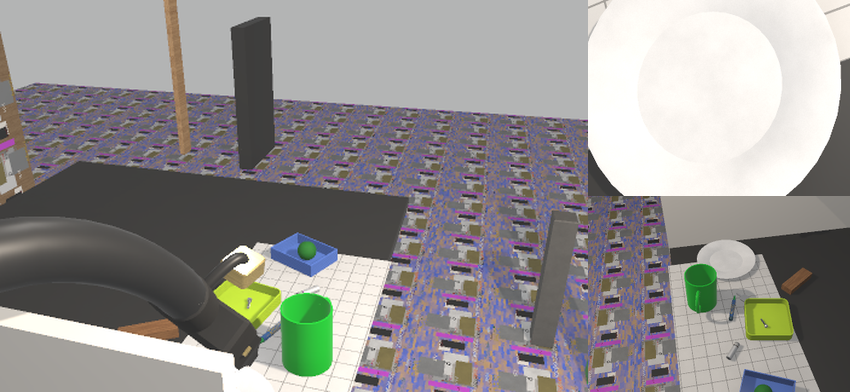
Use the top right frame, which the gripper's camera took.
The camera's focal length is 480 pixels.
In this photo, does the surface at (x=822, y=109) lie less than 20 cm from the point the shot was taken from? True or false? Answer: False
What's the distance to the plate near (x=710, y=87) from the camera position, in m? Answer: Around 0.346 m
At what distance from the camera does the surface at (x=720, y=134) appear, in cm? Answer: Around 33.9 cm
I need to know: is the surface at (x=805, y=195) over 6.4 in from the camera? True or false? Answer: True
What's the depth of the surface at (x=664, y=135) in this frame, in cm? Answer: Around 35.3 cm
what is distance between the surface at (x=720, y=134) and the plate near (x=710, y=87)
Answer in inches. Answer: Around 1.4 in
